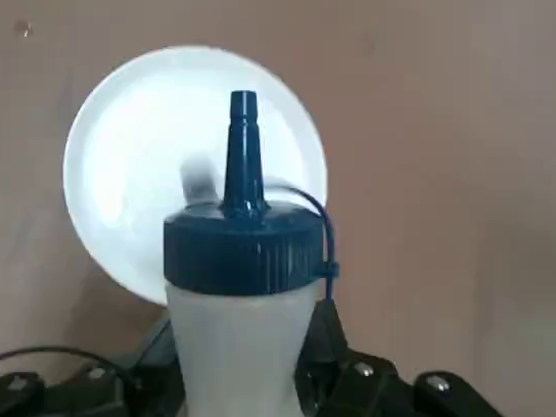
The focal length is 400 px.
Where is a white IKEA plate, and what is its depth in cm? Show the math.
Location: (155, 119)
Endpoints: (75, 228), (291, 91)
Size in the image = √((291 − 75)² + (228 − 91)²) = 256 px
Actual size ≈ 18.0 cm
Distance from the camera = focal length × actual size ÷ size in the image = 400 × 18.0 ÷ 256 = 28.1 cm
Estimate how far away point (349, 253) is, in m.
0.334
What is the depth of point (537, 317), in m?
0.415
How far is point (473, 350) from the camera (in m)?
0.375
